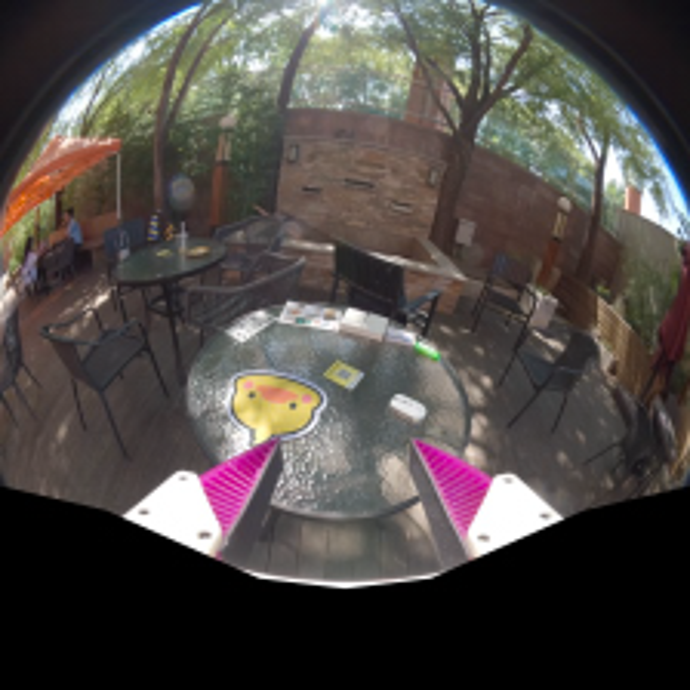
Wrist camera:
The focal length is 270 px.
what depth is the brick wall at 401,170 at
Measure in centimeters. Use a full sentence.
Along the camera's viewing axis, the brick wall at 401,170 is 356.3 cm out.
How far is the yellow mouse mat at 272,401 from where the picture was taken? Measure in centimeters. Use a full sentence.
The distance between the lens and the yellow mouse mat at 272,401 is 61.5 cm.
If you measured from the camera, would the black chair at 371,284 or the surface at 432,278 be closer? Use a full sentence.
Of the surface at 432,278 and the black chair at 371,284, the one nearer the lens is the black chair at 371,284.
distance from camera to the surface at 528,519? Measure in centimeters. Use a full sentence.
The camera sees the surface at 528,519 at a depth of 6.1 cm.
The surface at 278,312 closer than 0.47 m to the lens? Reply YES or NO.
NO.
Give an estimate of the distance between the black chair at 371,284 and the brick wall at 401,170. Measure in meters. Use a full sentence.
Between the black chair at 371,284 and the brick wall at 401,170, the distance is 3.306 m.
